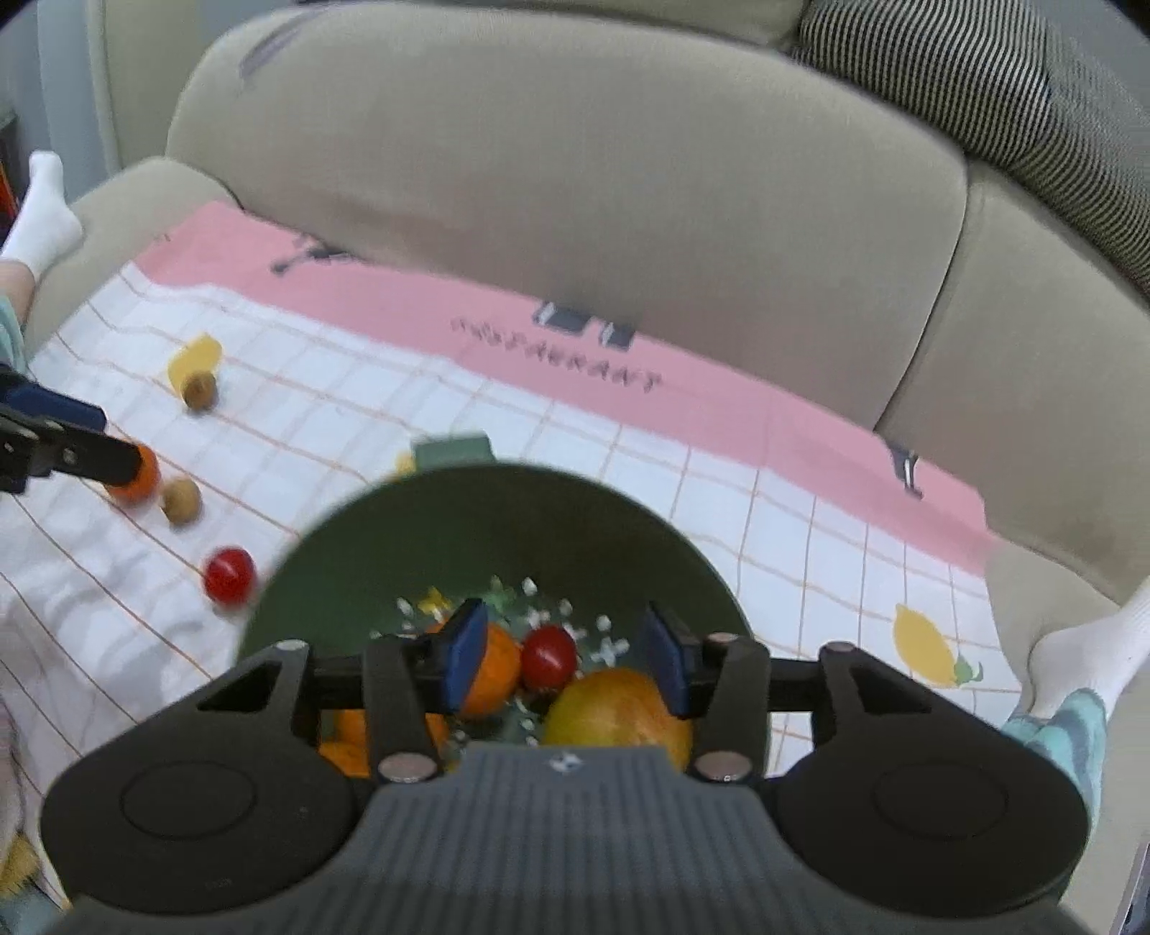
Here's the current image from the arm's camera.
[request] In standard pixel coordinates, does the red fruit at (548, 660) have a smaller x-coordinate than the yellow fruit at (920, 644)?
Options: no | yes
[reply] yes
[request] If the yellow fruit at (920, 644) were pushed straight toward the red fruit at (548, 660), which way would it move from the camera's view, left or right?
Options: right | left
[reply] left
